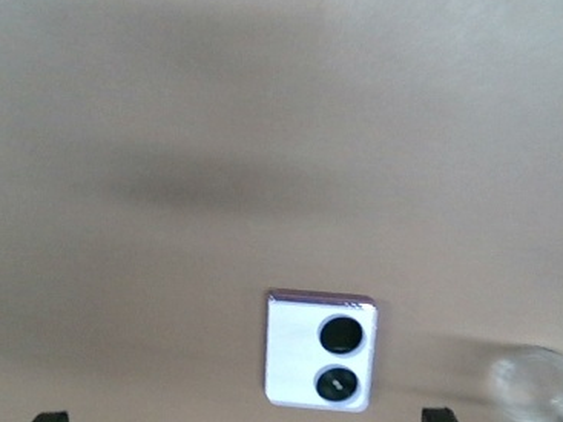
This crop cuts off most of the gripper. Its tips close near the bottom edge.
distance left right from fingers to the phone near (321, 350)? -> Probably 3.8 centimetres to the right.
Along the gripper's pointing direction, would the phone near (321, 350) lie beyond a 20 centimetres advance? -> yes
